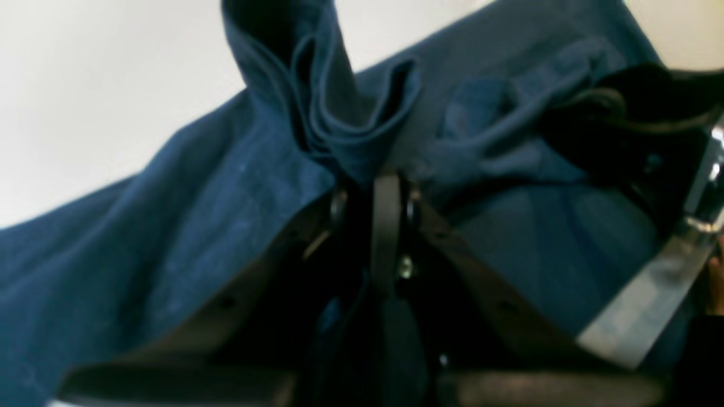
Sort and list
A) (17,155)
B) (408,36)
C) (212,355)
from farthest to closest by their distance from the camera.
(408,36) > (17,155) > (212,355)

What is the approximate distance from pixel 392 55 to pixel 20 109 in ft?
0.665

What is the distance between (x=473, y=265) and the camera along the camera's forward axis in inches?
2.89

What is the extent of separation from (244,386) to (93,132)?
17.5 cm

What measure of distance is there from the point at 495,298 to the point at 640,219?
16.2 cm

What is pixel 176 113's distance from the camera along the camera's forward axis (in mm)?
159

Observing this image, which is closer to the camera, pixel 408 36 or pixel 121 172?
pixel 121 172

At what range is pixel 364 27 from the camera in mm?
209

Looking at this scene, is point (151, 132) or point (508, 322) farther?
point (151, 132)

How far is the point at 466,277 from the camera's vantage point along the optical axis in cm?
6.9

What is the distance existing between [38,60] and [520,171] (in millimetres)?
262

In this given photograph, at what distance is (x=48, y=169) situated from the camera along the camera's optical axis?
0.141m

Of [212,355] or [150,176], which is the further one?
[150,176]

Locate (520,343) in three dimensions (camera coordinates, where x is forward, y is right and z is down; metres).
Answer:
(0.054, 0.027, 0.024)

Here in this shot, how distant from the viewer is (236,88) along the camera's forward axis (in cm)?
17.2

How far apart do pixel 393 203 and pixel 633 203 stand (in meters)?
0.153

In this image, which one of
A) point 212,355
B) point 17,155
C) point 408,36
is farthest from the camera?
point 408,36

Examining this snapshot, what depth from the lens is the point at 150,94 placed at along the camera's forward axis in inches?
6.33

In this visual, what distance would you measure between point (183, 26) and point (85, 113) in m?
0.072

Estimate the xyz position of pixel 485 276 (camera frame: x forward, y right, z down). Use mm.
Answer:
(70, 27, 16)

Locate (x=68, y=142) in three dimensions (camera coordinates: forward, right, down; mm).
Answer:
(147, -145, -31)

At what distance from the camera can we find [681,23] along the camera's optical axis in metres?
0.281

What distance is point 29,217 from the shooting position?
0.134 m
